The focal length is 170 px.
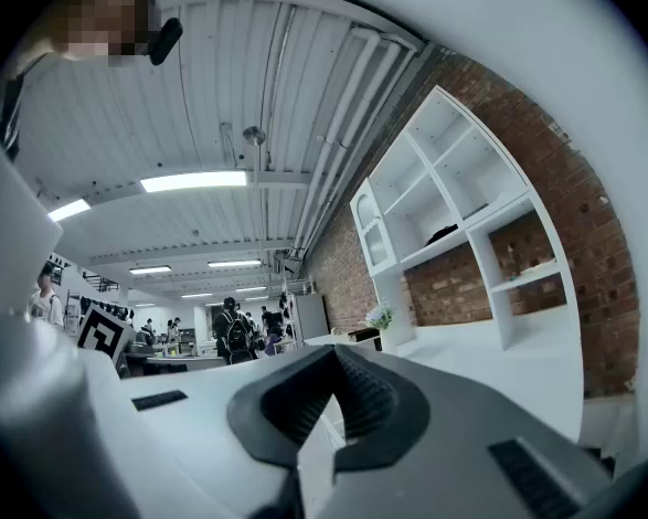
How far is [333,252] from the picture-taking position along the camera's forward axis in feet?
8.14

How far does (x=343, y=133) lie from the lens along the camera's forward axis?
132.7 centimetres

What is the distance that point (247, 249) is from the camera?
327.1cm

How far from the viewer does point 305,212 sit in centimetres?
226.9

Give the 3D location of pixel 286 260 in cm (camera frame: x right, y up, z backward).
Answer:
(-90.3, -1.2, -396.2)

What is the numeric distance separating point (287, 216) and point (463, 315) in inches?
108.20

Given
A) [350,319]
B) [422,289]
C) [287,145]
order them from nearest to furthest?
[422,289] → [287,145] → [350,319]

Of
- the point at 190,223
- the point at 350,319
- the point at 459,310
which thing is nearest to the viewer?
the point at 459,310

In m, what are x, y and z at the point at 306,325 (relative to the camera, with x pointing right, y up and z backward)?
(-0.305, -1.111, -2.701)

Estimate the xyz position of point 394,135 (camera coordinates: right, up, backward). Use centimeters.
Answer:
(57.0, 103.3, -112.4)

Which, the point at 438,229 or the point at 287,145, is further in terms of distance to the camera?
the point at 287,145

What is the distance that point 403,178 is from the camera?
1043 millimetres

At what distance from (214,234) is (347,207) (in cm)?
253.1

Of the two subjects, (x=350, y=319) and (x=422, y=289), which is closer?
(x=422, y=289)

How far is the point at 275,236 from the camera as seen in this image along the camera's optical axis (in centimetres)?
339.1

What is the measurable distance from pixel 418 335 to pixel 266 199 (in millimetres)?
2485

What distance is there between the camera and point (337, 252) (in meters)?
2.36

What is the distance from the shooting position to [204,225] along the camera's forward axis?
2580mm

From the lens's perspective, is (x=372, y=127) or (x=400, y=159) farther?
(x=372, y=127)

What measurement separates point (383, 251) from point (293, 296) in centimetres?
219.7

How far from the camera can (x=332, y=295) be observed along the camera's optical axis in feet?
8.61

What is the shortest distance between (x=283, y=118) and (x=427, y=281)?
6.315ft

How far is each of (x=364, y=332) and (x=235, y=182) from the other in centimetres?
199.3
